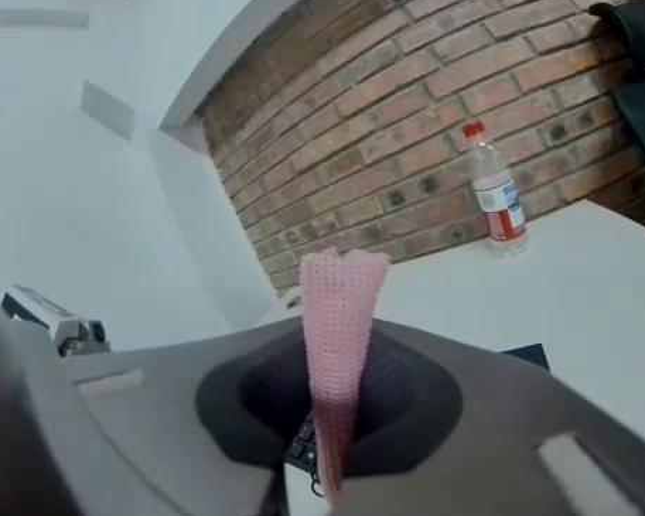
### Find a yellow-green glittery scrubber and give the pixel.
Yellow-green glittery scrubber not visible.

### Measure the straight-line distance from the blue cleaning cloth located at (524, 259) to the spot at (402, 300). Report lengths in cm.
No blue cleaning cloth in this image.

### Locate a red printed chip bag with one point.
Not visible.

